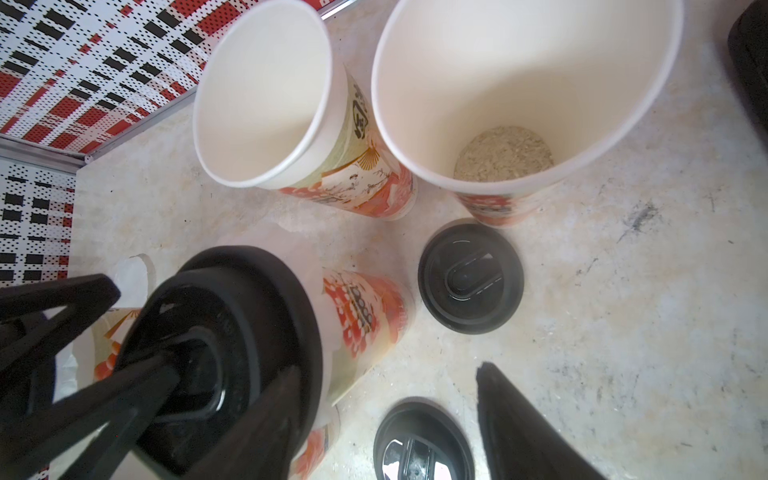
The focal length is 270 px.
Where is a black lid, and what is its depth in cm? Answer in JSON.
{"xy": [470, 269], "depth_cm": 22.8}
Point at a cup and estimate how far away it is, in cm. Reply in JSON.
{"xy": [473, 71], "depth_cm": 14.0}
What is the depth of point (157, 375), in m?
0.10
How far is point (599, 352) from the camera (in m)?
0.20
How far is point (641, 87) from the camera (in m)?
0.07
